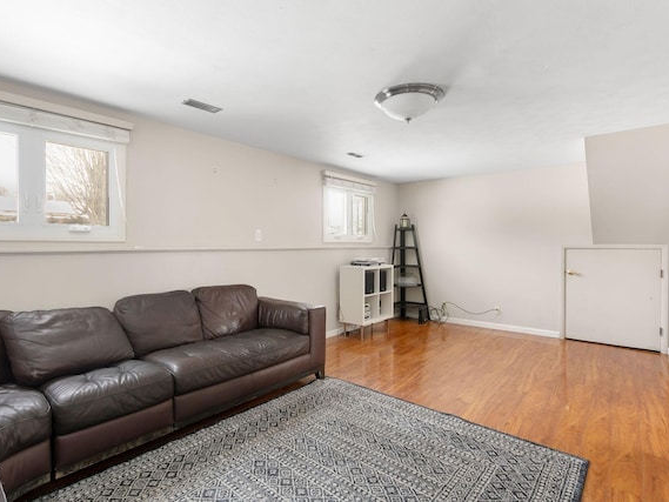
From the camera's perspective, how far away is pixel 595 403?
273 cm

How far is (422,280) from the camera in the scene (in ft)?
18.7

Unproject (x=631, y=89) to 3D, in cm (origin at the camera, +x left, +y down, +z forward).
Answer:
(-192, -104, 236)

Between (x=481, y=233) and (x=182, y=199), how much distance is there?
13.3ft

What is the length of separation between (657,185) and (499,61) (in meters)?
2.21

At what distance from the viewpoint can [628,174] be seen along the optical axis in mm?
3249

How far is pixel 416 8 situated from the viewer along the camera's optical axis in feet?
5.08

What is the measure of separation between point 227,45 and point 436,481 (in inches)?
96.9

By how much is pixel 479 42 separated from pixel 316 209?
288 cm

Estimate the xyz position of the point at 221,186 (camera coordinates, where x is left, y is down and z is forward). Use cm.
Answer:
(110, -63, 345)

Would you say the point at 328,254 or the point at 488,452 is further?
the point at 328,254

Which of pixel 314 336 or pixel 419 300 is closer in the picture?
pixel 314 336

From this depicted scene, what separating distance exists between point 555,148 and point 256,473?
404 centimetres

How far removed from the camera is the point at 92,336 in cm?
222

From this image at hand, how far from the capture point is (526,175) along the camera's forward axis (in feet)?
15.9

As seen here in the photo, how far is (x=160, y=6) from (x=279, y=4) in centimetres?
51

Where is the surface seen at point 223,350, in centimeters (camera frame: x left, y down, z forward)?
(77, 69, 245)

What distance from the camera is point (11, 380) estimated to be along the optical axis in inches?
77.6

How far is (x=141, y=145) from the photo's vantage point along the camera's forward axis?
113 inches

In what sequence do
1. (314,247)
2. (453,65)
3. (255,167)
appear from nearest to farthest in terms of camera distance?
(453,65) → (255,167) → (314,247)

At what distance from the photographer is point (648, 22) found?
165 cm

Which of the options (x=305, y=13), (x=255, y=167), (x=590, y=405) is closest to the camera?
(x=305, y=13)
